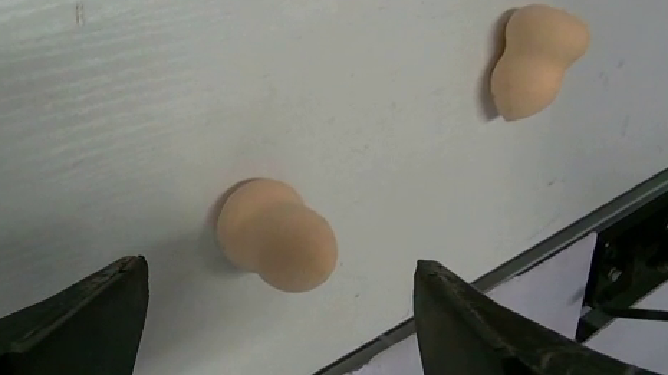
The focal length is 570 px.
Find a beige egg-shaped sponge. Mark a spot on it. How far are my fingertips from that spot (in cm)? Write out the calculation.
Where the fingertips would meet: pixel (277, 271), depth ≈ 14.9 cm
Beige egg-shaped sponge: pixel (546, 38), depth ≈ 26.3 cm
Ahead = object depth − fingertip depth = 26.3 − 14.9 = 11.4 cm
Right of the fingertips ≈ 12.2 cm
Down from the fingertips ≈ -9.7 cm
Distance = √(ahead² + right² + down²) = √(11.4² + 12.2² + (-9.7)²) = 19.3 cm
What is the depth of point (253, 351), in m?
0.274
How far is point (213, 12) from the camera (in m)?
0.202
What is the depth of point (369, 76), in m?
0.251
